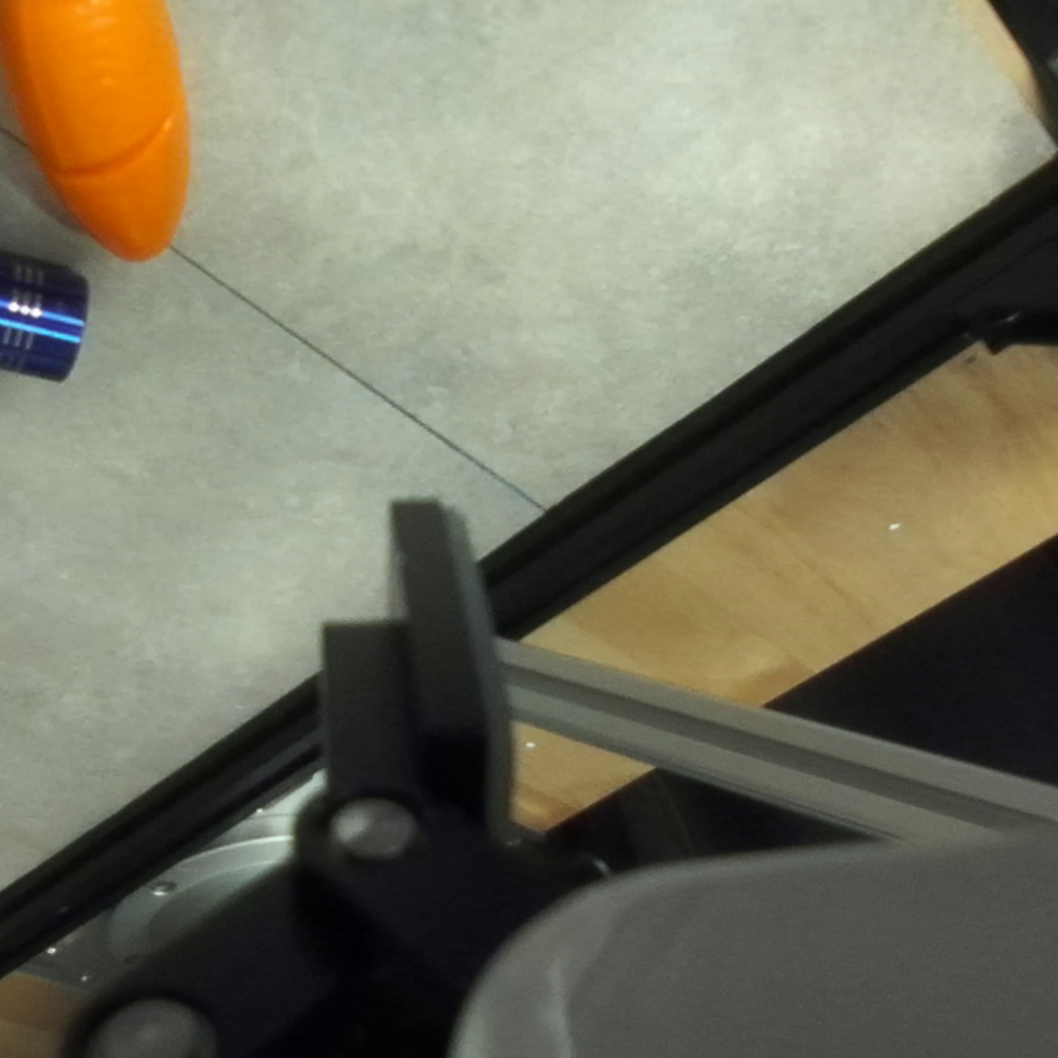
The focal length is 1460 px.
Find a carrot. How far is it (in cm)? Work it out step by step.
Position in the image: (87, 46)
Edge pixels: (7, 84), (175, 40)
Apparent size = sqrt((175 - 7)^2 + (84 - 40)^2) = 174 px
True size: about 3.3 cm
Distance = focal length * true size / apparent size = 1460 * 3.3 / 174 = 27.7 cm
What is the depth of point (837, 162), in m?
0.35
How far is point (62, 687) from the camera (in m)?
0.45
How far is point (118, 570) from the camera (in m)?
0.42
